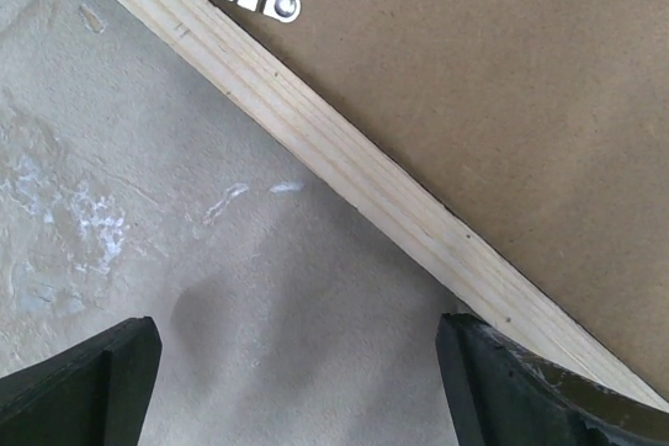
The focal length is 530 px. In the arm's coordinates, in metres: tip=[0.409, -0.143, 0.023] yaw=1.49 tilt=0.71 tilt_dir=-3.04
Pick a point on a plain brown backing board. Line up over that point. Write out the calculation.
Plain brown backing board: pixel (590, 80)
Going straight down, the gripper lands at: (304, 321)
Gap right in the image ≈ 0.074 m
Gap up in the image ≈ 0.067 m
Image right, in the arm's axes = (cos(yaw), sin(yaw)) = (cos(1.49), sin(1.49)) = (0.081, 0.997)
Image up, in the arm's axes = (-sin(yaw), cos(yaw)) = (-0.997, 0.081)
Move = gap right * image right + gap up * image up = 0.074 * (0.081, 0.997) + 0.067 * (-0.997, 0.081) = (-0.061, 0.079) m
Target = tip + move = (0.409, -0.143) + (-0.061, 0.079) = (0.348, -0.064) m
Length of the move = sqrt((-0.061)^2 + 0.079^2) = 0.100 m
Lined up already (within 0.02 m)? 0.100 >= 0.02, so no
